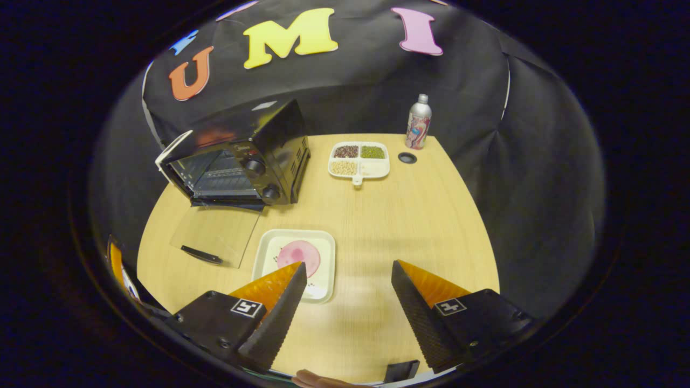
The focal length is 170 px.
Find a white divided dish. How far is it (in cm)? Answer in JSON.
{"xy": [372, 167], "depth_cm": 44.6}
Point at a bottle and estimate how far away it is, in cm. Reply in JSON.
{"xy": [420, 111], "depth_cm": 42.4}
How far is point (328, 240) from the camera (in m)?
0.331
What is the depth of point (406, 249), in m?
0.305
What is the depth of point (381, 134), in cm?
60.2
